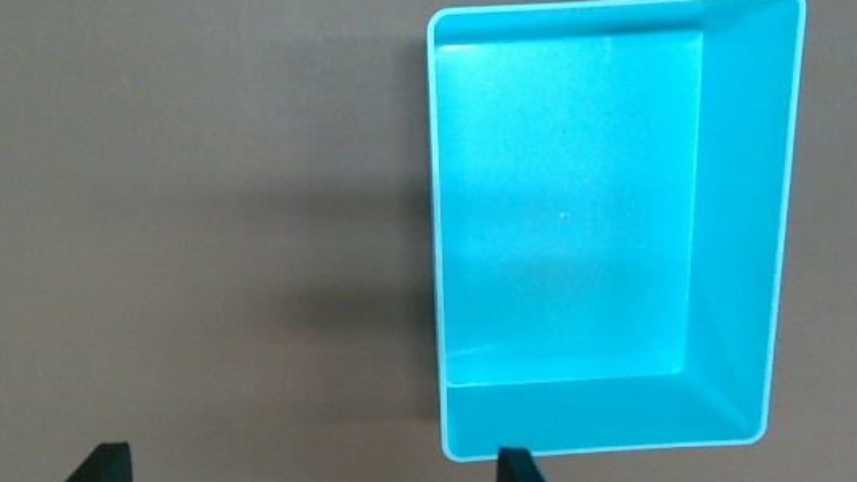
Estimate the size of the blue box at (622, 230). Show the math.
Real size ≈ 31.8 cm
Opposite edges: (615, 1), (630, 447)
Size in pixels = √((630 - 615)² + (447 - 1)²) = 446 px
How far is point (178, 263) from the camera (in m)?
0.527
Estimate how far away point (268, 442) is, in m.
0.562
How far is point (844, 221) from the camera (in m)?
0.523
